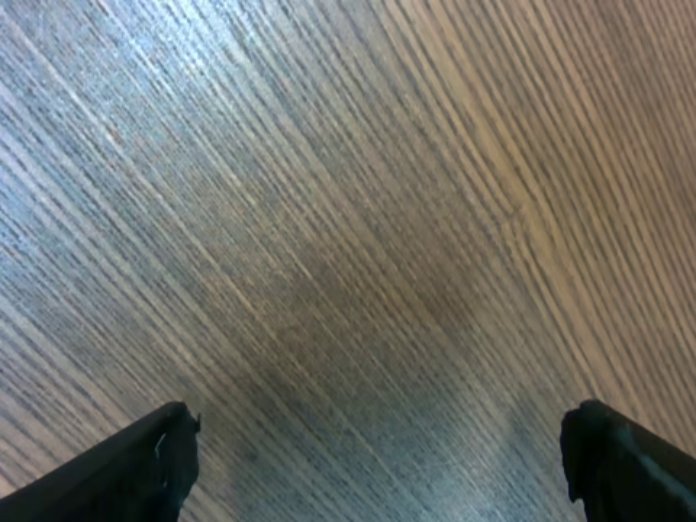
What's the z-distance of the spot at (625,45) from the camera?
Roughly 11.3cm.
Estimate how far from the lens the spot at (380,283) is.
Maybe 11.2cm.
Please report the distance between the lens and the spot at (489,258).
The camera is 11.5cm from the spot at (489,258).
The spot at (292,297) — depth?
About 10.9cm from the camera.
